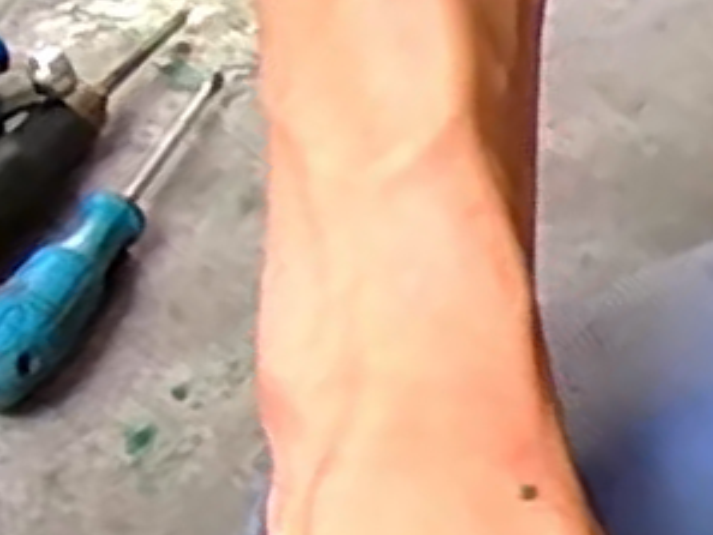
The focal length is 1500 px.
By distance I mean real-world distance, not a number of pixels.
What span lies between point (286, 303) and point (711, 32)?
0.427 meters

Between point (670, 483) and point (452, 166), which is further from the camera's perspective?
point (670, 483)

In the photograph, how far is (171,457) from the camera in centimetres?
43.6

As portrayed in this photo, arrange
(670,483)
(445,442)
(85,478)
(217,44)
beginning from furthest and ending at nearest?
(217,44)
(85,478)
(670,483)
(445,442)

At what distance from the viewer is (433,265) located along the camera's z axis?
0.271m

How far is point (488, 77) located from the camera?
0.934 feet

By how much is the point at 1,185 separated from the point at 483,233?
25.9 cm

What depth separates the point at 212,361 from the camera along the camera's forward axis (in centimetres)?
46.9

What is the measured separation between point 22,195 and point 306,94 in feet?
0.750

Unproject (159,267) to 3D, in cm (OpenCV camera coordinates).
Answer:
(-6.6, 0.0, 50.4)

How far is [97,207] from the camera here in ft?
1.607

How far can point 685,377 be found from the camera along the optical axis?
0.358 m

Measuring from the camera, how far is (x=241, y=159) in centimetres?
56.0

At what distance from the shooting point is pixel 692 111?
23.82 inches

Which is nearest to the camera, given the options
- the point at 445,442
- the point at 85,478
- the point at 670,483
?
the point at 445,442

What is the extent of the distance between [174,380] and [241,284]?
0.048 meters

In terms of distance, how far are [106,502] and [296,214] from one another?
0.525 feet

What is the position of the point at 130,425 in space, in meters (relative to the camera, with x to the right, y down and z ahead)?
(-0.067, 0.047, 0.447)

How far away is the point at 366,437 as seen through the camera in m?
0.265

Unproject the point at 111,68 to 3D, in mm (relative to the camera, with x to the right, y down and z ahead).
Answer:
(-97, -79, 589)

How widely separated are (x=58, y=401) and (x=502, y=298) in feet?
0.712
